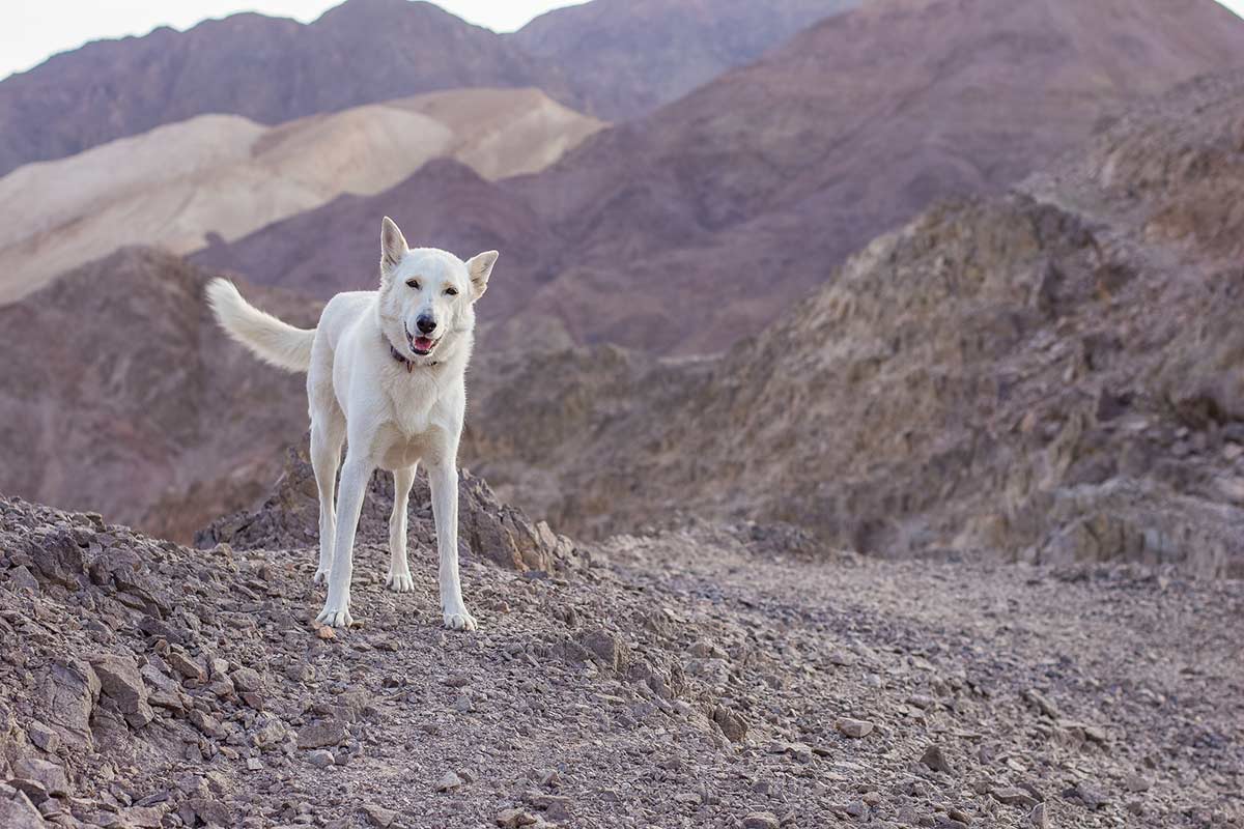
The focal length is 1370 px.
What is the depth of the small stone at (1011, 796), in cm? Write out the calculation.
Edges: (989, 792), (1038, 801)
Physical size: about 26.0 cm
Apparent size = sqrt((1038 - 989)^2 + (801 - 792)^2) = 50 px
Depth = focal length * physical size / apparent size = 1370 * 26.0 / 50 = 712.4 cm
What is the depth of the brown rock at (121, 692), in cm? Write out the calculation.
Edges: (108, 654), (140, 728)
Physical size: about 31.9 cm
Apparent size = sqrt((140 - 108)^2 + (728 - 654)^2) = 81 px
Depth = focal length * physical size / apparent size = 1370 * 31.9 / 81 = 539.5 cm
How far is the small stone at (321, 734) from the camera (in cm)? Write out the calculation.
Edges: (297, 736), (346, 732)
Physical size: about 20.7 cm
Apparent size = sqrt((346 - 297)^2 + (736 - 732)^2) = 49 px
Depth = focal length * physical size / apparent size = 1370 * 20.7 / 49 = 578.8 cm
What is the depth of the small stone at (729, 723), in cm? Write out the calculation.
Edges: (714, 707), (744, 738)
Physical size: about 22.0 cm
Apparent size = sqrt((744 - 714)^2 + (738 - 707)^2) = 43 px
Depth = focal length * physical size / apparent size = 1370 * 22.0 / 43 = 700.9 cm
